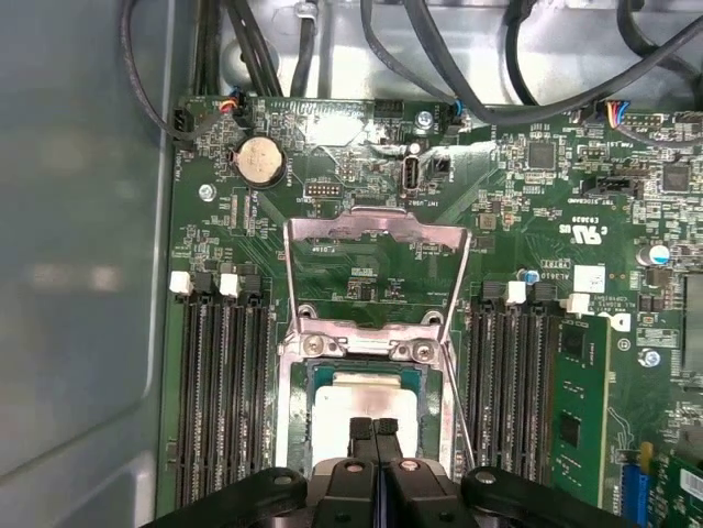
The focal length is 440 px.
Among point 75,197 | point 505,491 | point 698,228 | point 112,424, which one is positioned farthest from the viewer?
point 698,228

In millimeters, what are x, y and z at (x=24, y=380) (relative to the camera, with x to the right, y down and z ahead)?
(-88, 30, 117)

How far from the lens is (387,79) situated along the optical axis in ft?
0.67

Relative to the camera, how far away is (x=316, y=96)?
0.21 metres

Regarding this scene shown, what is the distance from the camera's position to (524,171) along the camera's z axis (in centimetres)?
18.9

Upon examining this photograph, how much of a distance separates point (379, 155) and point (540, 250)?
0.08 metres

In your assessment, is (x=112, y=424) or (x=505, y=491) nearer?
(x=505, y=491)

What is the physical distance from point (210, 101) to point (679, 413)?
0.24 meters

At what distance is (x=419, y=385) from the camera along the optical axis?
0.18 m

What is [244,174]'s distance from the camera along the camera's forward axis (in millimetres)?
187

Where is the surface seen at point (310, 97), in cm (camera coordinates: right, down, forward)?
(-1.8, -8.2, 20.8)

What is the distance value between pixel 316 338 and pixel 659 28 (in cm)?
21.5

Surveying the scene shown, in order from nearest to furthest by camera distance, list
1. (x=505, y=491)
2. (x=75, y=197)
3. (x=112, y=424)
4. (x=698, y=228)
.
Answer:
(x=505, y=491) → (x=75, y=197) → (x=112, y=424) → (x=698, y=228)

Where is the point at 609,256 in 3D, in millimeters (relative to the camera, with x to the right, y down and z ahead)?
(113, -5, 187)

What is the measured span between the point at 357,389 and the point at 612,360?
11.0 centimetres

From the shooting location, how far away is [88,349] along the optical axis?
14.4 centimetres

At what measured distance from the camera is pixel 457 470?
0.606ft

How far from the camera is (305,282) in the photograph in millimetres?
191

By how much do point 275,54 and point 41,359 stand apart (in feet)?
0.54

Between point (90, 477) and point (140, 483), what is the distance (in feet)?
0.14

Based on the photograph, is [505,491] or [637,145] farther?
[637,145]

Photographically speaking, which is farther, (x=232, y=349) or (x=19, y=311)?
(x=232, y=349)

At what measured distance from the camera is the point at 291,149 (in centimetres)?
19.3
